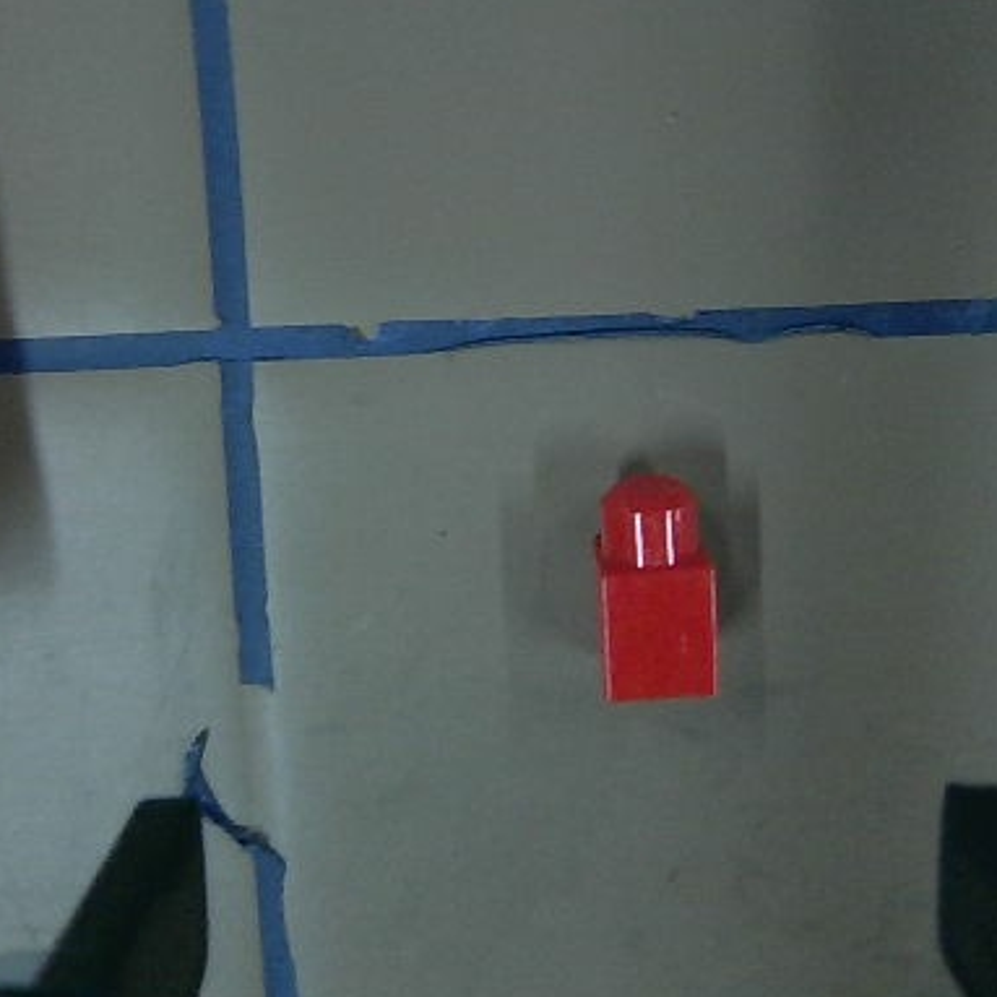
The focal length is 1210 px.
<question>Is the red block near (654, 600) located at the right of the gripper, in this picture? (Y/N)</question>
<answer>Y</answer>
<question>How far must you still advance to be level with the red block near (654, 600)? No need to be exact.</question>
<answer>16 cm</answer>
